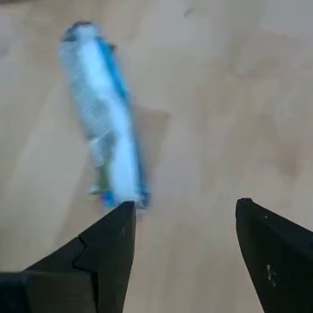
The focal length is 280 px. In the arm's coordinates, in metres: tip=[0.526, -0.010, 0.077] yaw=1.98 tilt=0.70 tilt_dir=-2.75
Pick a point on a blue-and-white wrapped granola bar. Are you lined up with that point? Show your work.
Blue-and-white wrapped granola bar: at (105, 137)
Spot straight below the gripper: (172, 229)
Error right in the picture ≈ -0.042 m
Error up in the picture ≈ 0.053 m
Picture right, in the arm's axes = (cos(yaw), sin(yaw)) = (cos(1.98), sin(1.98)) = (-0.398, 0.917)
Picture up, in the arm's axes = (-sin(yaw), cos(yaw)) = (-0.917, -0.398)
Move = error right · picture right + error up · picture up = -0.042 · (-0.398, 0.917) + 0.053 · (-0.917, -0.398) = (-0.032, -0.060) m
Target = tip + move = (0.526, -0.010) + (-0.032, -0.060) = (0.494, -0.070) m
Length of the move = √((-0.032)² + (-0.060)²) = 0.068 m
Lined up (within 0.02 m)? 0.068 ≥ 0.02, so no
